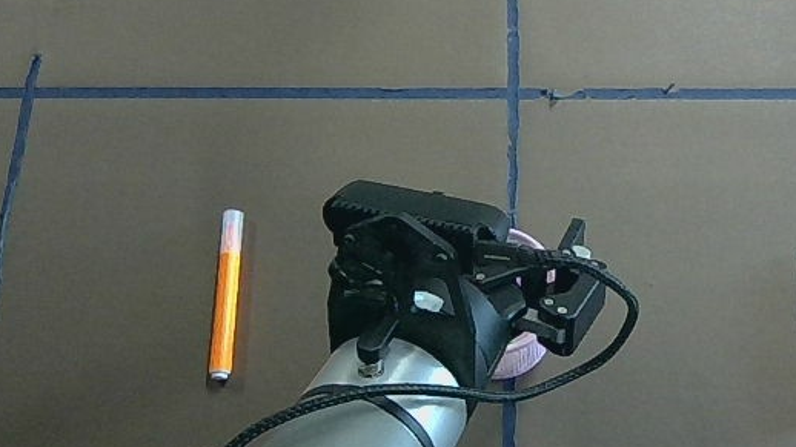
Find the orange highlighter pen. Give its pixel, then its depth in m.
(222, 355), 0.809 m
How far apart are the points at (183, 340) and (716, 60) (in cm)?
48.7
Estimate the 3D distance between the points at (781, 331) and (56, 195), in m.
0.583
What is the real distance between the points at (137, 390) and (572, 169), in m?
0.375
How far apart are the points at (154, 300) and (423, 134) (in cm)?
24.8
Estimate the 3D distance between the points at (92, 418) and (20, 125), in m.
0.261
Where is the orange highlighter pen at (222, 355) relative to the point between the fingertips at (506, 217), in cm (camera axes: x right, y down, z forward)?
-21.8, 10.3, 13.4
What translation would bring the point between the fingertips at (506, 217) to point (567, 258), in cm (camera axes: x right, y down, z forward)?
3.7, 2.4, -5.5
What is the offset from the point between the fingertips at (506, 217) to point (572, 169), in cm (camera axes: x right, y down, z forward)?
4.8, -4.0, 20.1
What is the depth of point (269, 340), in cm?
82.2
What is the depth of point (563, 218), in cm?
85.8
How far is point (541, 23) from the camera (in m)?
0.923
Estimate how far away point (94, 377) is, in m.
0.812
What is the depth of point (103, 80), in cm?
89.7
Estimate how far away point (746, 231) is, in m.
0.854
